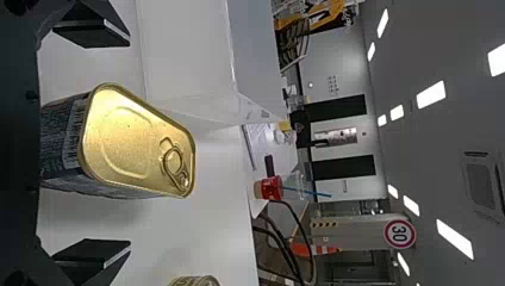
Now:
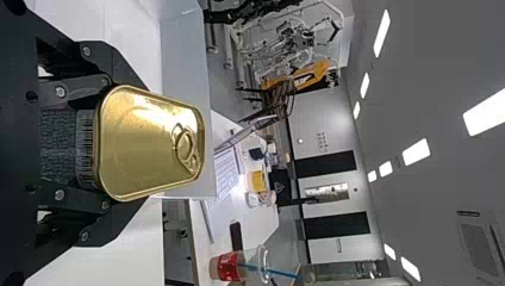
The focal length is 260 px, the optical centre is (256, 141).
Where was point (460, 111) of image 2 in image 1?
[484, 50]
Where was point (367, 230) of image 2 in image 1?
[372, 172]
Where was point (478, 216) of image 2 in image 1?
[485, 156]
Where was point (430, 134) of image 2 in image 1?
[448, 75]
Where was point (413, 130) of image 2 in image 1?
[431, 72]
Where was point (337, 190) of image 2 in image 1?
[346, 134]
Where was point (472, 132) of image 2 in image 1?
[494, 73]
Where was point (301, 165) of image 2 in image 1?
[312, 109]
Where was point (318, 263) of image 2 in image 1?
[323, 202]
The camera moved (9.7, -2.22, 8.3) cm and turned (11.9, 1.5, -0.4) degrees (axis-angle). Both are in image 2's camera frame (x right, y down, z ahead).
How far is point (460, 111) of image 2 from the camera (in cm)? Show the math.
Same point in image 1: (484, 50)
Lens distortion: small
Corrected for the turn = (484, 50) rotated by (-11.9, -1.5, 0.4) degrees = (462, 110)
Shift in x = 462 - 460 = 2 px, too small to triangulate
Estimated depth ~ 287.6 cm
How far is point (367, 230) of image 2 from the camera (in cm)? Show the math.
Same point in image 1: (372, 172)
Lens distortion: small
Corrected for the turn = (372, 172) rotated by (-11.9, -1.5, 0.4) degrees = (369, 229)
Shift in x = 369 - 367 = 2 px, too small to triangulate
Estimated depth ~ 700.1 cm
